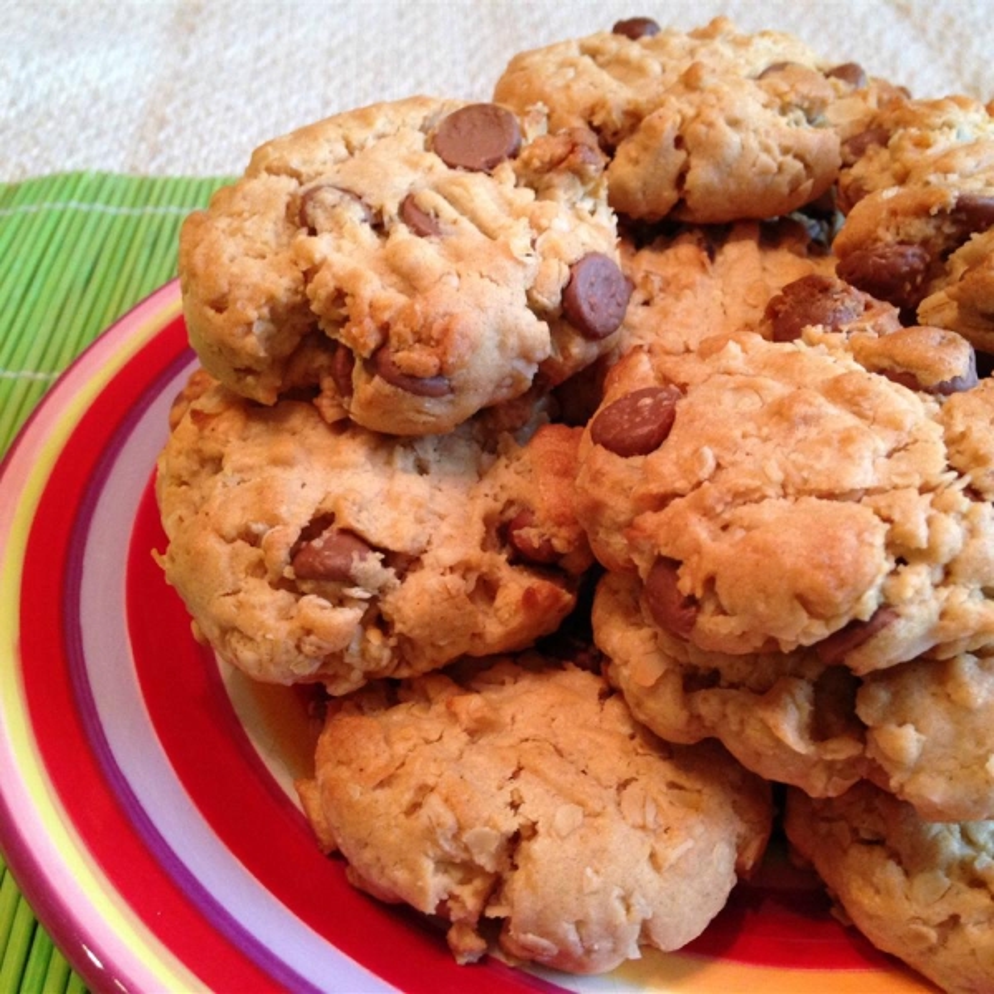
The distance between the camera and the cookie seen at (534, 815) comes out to 217 millimetres.
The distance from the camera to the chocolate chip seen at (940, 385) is 215 millimetres.
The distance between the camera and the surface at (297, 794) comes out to 236 millimetres.
